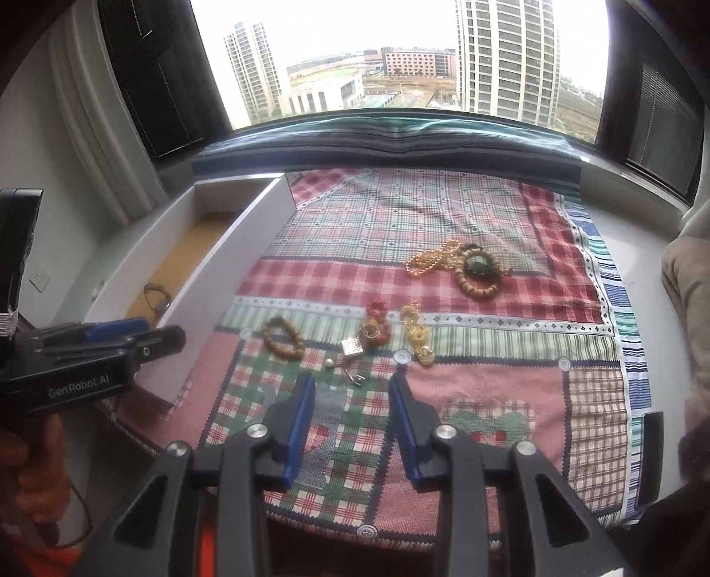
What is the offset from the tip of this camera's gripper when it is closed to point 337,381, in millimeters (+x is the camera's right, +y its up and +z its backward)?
(-18, -60, -219)

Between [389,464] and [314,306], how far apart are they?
255 mm

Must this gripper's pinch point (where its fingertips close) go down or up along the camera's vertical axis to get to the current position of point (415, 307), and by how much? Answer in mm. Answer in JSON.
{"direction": "up", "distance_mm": 36}

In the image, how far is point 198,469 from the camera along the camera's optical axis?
6.4 centimetres

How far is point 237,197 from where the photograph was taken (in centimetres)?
58.9

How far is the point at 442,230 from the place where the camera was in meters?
0.485

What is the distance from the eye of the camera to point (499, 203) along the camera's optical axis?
51.3 cm

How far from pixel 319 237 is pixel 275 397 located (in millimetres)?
313

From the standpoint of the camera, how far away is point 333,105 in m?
0.675

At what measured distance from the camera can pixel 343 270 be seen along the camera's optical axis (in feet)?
1.499

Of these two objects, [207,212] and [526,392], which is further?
[207,212]

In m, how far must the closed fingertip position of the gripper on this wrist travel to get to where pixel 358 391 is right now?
0.218

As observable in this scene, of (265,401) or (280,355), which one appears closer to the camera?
(265,401)

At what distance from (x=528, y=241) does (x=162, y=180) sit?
4.042ft

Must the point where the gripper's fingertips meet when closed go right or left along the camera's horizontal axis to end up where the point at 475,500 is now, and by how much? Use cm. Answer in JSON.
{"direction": "right", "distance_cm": 3.1}

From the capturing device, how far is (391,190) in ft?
1.886

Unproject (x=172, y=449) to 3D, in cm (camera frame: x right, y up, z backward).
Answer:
(-5.7, -4.6, -6.6)

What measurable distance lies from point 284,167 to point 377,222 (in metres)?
0.388

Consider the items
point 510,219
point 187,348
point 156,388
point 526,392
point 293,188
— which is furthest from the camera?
point 293,188

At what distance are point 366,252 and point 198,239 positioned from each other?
430mm

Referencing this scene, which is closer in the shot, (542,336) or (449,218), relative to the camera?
(542,336)

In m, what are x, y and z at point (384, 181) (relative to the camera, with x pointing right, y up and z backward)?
(0.082, 0.299, -0.599)

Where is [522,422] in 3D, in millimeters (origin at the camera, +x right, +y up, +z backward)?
(216, -145, -270)

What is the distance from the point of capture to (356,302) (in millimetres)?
416

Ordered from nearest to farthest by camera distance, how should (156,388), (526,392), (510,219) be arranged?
1. (526,392)
2. (156,388)
3. (510,219)

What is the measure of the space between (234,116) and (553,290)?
1065 mm

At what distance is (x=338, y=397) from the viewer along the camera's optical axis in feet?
1.097
